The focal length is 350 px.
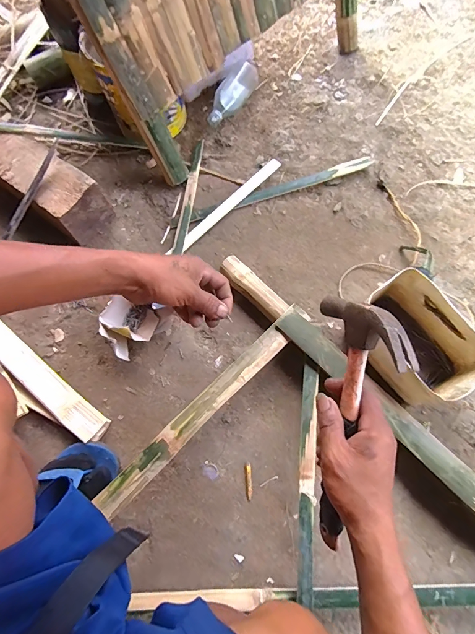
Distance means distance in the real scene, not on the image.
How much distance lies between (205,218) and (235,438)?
444mm

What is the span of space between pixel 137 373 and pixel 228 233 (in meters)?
0.333

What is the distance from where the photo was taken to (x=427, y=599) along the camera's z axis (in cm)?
48.7

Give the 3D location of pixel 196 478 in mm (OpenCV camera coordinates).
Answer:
(-69, 268, 588)

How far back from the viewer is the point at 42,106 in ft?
3.066

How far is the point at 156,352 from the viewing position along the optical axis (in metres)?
0.662

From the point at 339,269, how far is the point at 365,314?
1.293ft

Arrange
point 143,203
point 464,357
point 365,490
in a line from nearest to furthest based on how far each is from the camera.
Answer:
1. point 365,490
2. point 464,357
3. point 143,203

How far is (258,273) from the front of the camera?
2.291 feet

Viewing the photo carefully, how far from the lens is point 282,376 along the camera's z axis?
63.0 centimetres

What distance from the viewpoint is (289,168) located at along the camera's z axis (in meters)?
0.785

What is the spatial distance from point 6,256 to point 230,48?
62.4 centimetres

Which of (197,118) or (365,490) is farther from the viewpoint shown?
(197,118)

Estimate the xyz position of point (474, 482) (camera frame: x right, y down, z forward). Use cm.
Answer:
(34.0, 23.8, 50.8)

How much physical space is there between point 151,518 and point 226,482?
0.135m

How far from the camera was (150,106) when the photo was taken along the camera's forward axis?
636 mm

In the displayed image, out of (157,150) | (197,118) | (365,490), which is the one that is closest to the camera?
(365,490)

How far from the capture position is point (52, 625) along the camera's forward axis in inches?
12.18

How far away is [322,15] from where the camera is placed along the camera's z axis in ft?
3.187

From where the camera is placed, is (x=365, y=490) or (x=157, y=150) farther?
(x=157, y=150)

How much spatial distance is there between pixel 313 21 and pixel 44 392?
1.145m

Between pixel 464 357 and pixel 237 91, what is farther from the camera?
pixel 237 91

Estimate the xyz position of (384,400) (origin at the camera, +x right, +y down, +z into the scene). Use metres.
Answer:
(0.225, 0.128, 0.541)
